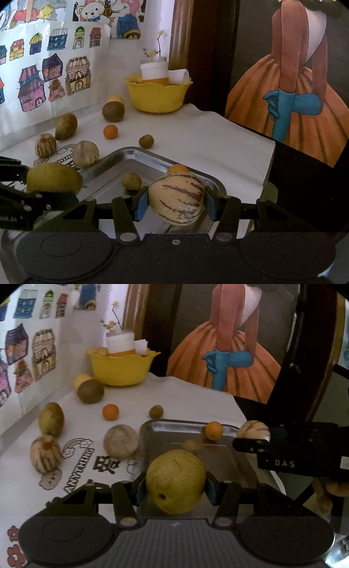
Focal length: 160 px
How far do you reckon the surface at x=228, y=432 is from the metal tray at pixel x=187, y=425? around 3.3 inches
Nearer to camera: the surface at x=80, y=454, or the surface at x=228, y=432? the surface at x=80, y=454
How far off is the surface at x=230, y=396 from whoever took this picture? around 20.4 inches
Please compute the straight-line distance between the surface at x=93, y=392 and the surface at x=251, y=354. around 28.7 inches
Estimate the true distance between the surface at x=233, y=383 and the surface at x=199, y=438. around 23.9 inches
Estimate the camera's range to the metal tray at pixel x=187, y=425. around 11.8 inches
